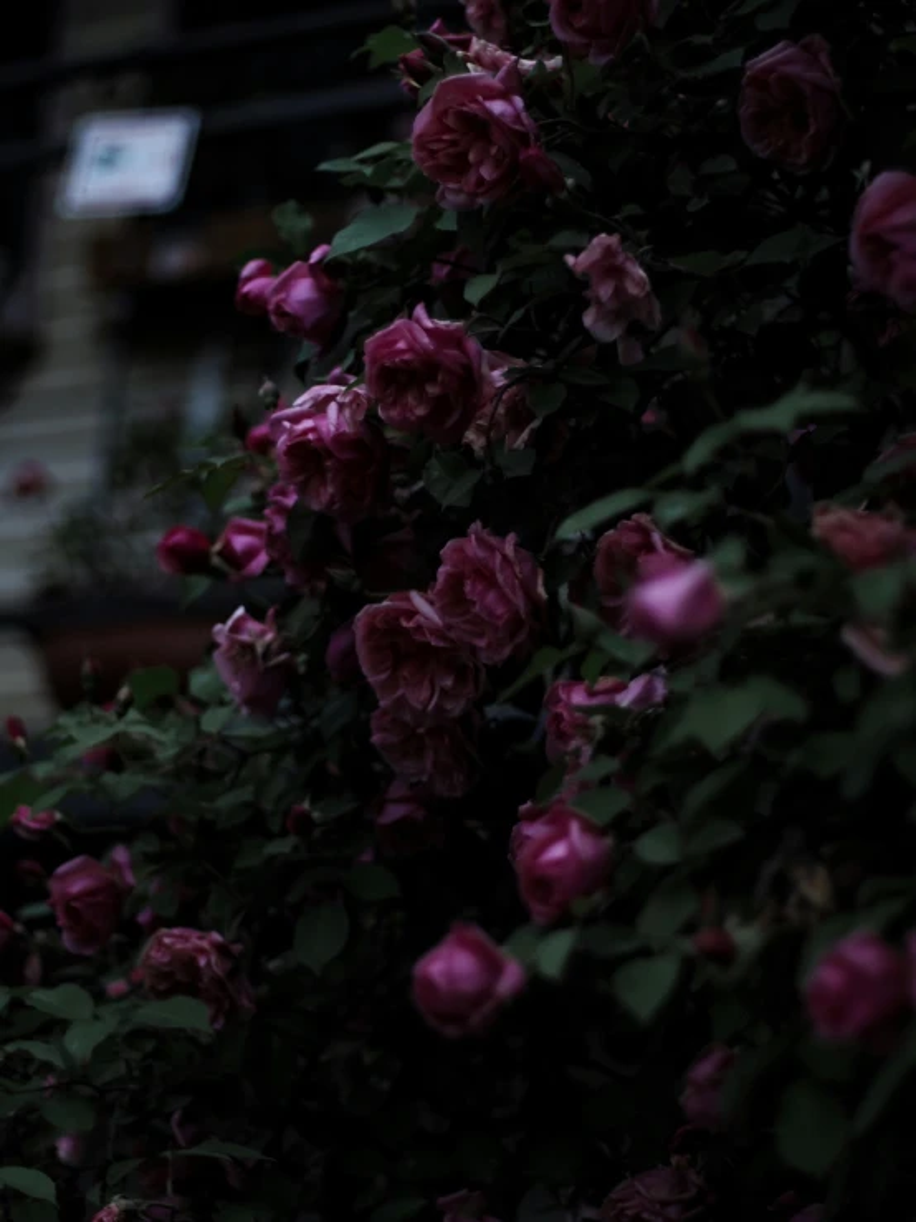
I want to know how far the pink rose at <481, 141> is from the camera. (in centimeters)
120.4 centimeters
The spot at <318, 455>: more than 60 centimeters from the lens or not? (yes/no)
Yes
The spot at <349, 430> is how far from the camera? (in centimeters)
124.9 centimeters
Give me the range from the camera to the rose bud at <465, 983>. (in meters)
0.986 meters
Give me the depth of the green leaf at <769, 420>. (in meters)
0.990 meters
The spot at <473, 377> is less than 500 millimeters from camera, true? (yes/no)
No
